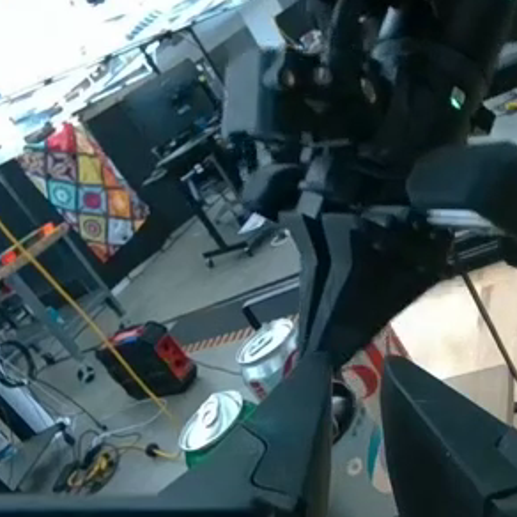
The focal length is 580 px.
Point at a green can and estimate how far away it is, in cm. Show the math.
Position in the image: (225, 408)
Edges: (181, 451), (240, 395)
Apparent size = sqrt((240 - 181)^2 + (451 - 395)^2) = 81 px
True size ≈ 5.5 cm
Distance from the camera = focal length * true size / apparent size = 580 * 5.5 / 81 = 39.4 cm
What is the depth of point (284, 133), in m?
0.215
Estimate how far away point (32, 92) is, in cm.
495.2
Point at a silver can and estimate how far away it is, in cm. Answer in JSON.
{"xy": [266, 358], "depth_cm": 44.2}
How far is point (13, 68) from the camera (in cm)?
484.7
